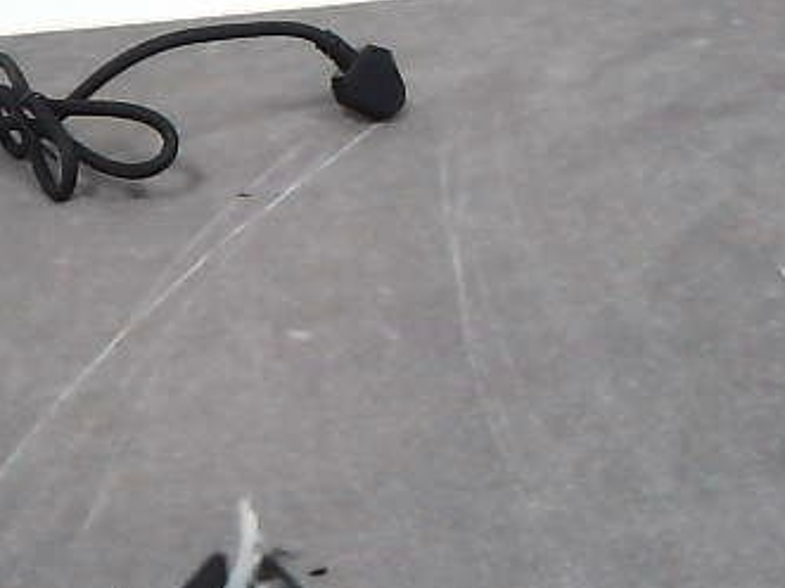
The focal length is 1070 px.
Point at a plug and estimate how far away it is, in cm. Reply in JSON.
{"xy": [371, 86], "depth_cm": 52.9}
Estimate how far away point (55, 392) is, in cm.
36.0
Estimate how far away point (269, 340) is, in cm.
38.0
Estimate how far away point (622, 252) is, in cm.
41.4
